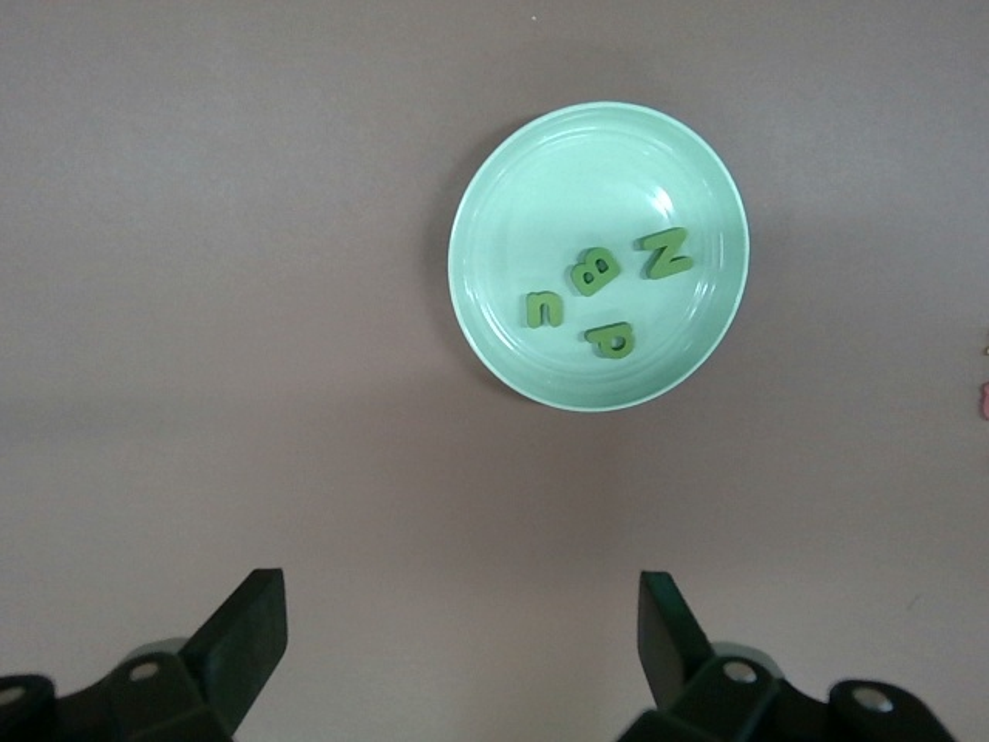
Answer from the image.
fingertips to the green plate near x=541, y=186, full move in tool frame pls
Right: 3.8 centimetres, up: 16.7 centimetres and forward: 24.6 centimetres
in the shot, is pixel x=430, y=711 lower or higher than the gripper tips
Lower
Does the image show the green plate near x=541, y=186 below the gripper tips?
No
